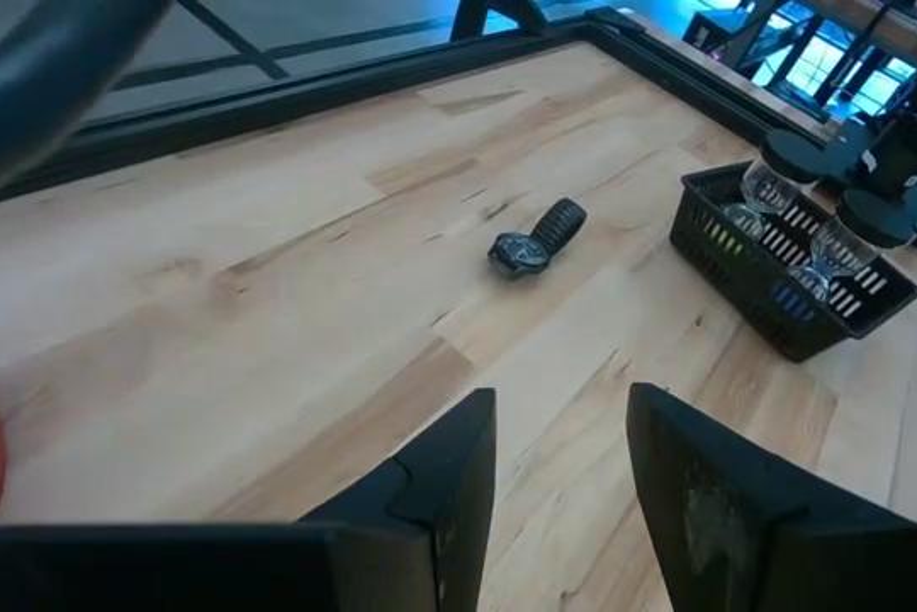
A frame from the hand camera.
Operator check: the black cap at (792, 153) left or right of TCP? right
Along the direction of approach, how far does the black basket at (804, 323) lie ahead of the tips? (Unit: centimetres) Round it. ~23 cm
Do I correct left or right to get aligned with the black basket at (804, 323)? right
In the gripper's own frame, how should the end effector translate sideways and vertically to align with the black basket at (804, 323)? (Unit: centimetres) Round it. right by 17 cm; down by 7 cm
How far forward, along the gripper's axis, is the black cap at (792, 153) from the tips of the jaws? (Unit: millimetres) ~269 mm
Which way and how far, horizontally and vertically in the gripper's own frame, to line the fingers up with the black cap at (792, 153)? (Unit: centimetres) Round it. right by 16 cm; up by 3 cm
